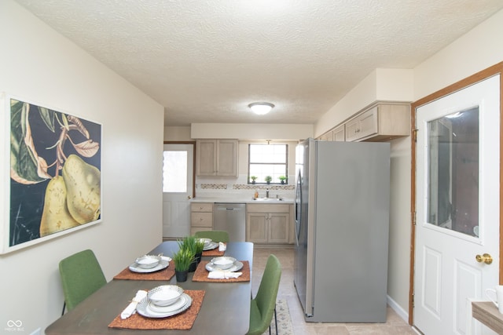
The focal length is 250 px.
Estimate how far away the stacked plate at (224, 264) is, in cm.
179.8
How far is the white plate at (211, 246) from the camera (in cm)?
225.9
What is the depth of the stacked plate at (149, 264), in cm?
178.2
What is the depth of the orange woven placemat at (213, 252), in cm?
216.4
